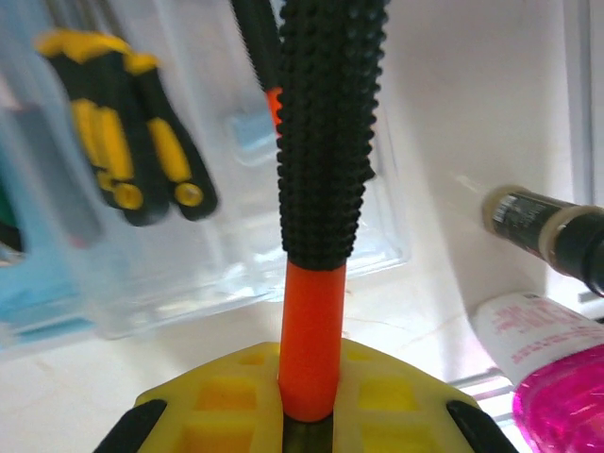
Calculate the distance from the surface at (259, 53) to the surface at (399, 173). (Unit: centimeters) Number only.
16.0
The surface at (215, 162) or the surface at (259, 53): which one is farther away from the camera?
surface at (215, 162)
Estimate the camera's range to the surface at (399, 173). (Unit: centimeters) Number only.
26.1
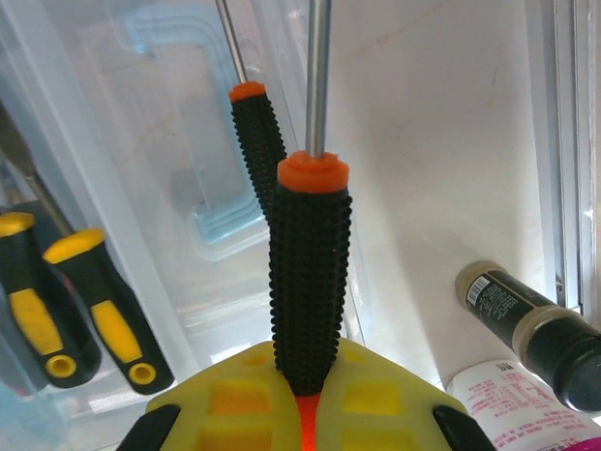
Calculate the distance from the surface at (369, 285) to the surface at (130, 28). (Unit: centimeters) Number only.
21.2
The surface at (57, 230) or the surface at (288, 216): which one is farther away from the camera?
surface at (57, 230)
Estimate the camera's range to the surface at (122, 436). (Unit: centimeters) Number only.
28.1
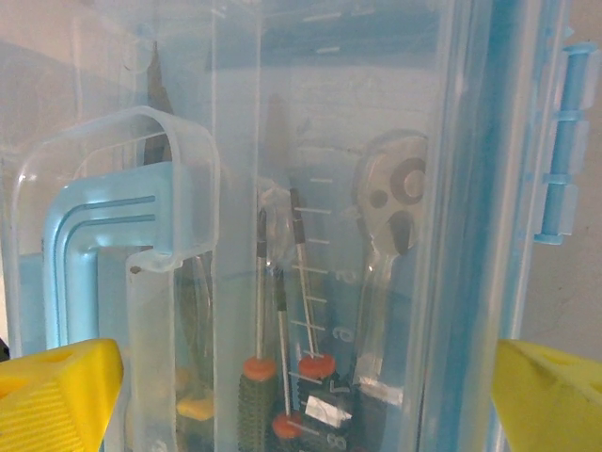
Calculate the distance from the surface at (578, 276) to the surface at (333, 305). (Unit: centimeters) Number only.
10.1
The surface at (286, 227) or the surface at (80, 372): which one is farther away from the camera?
surface at (286, 227)
Estimate the camera's range to the surface at (470, 291). (Unit: centimeters) Number only.
10.5
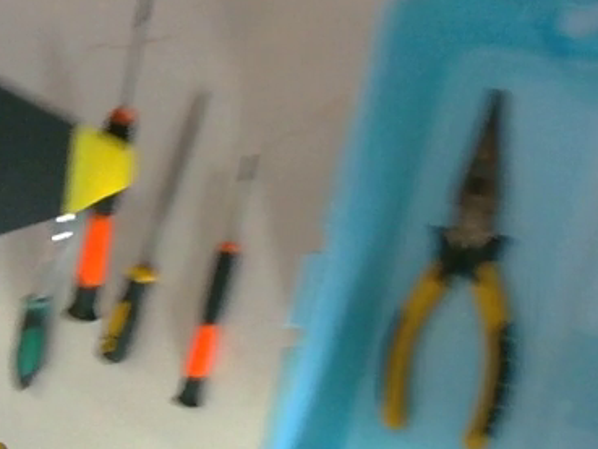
Calculate the distance from the surface at (94, 164) to the surface at (196, 104). (Unit: centimeters) Number only.
14.3
The surface at (274, 98) or the surface at (94, 164): which one is farther away from the camera?
surface at (274, 98)
Estimate the camera's range to the surface at (196, 104). (Unit: centimeters) Number only.
38.3
